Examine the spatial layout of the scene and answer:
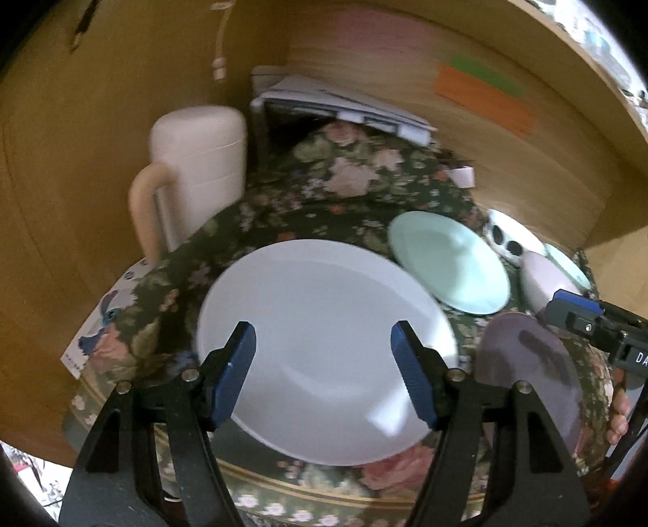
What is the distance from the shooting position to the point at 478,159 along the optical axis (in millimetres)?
364

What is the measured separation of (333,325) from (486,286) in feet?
0.736

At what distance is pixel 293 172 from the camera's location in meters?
0.292

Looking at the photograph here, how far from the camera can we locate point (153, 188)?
0.132 m

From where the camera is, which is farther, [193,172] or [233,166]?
[233,166]

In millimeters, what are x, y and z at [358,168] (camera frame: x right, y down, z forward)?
(43, -115, 288)

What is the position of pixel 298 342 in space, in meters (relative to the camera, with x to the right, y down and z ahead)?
(-0.019, 0.062, 0.184)

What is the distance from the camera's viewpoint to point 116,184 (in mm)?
137

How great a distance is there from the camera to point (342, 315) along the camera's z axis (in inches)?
8.26

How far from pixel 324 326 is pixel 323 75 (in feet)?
1.308

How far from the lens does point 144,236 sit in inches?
5.58

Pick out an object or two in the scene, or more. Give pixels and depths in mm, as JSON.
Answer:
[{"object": "white plate", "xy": [324, 348], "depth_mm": 185}]

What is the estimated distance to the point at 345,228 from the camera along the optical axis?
11.95 inches

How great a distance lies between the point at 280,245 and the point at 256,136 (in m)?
0.201

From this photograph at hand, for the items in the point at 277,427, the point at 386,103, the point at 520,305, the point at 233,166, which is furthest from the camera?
the point at 386,103

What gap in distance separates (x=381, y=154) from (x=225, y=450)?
1.094 ft

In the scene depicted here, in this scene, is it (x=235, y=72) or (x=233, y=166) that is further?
(x=235, y=72)

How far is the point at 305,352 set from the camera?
17.9 centimetres
